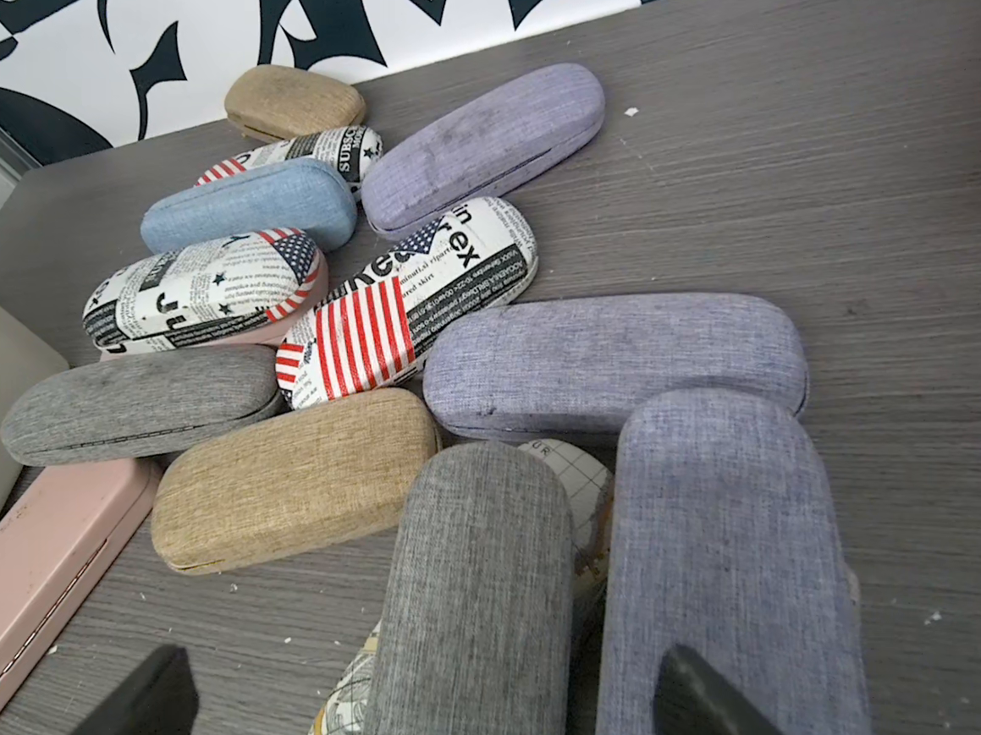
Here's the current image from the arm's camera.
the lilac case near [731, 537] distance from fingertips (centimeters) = 10.5
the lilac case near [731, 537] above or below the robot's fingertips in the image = above
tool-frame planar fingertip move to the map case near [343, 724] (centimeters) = left by 3.2, then down by 11.5
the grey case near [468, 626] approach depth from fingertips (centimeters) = 5.3
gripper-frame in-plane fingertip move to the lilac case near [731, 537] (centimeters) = right by 8.3, then down by 2.7
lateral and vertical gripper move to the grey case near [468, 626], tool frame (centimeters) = right by 1.0, then down by 5.5
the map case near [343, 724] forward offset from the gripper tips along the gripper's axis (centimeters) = 6.3
